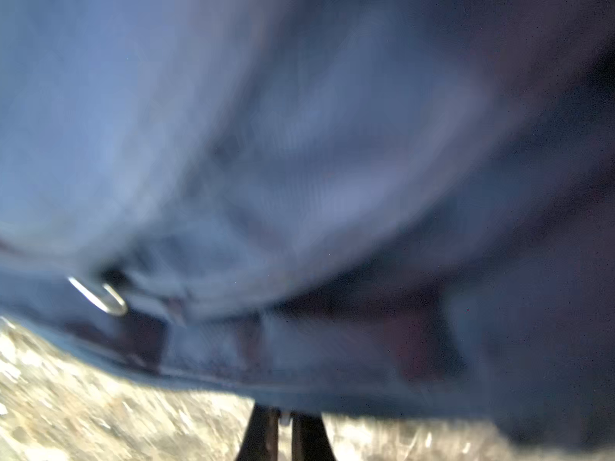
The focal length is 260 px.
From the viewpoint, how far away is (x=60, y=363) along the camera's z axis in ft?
0.41

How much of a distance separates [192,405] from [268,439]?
0.08m

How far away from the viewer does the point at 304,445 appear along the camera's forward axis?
0.06 m

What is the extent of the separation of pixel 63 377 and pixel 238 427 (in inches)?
4.13

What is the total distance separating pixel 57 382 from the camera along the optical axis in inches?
5.17

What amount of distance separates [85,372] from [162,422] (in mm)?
49

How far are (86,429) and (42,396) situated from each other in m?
0.03

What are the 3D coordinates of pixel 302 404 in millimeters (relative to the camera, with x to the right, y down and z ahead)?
(-2, 46, 73)

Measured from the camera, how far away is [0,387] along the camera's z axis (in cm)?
14.0

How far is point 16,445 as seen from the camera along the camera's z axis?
15.2cm

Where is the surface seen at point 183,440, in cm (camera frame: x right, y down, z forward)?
(-6.6, 10.3, 12.7)

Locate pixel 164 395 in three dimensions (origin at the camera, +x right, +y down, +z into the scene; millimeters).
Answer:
(-72, 77, 121)

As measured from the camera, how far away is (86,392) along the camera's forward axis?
130 millimetres

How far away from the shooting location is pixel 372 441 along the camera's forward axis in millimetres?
111

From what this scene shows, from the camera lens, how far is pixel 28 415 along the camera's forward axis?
0.467 ft

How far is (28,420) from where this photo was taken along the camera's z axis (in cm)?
14.4
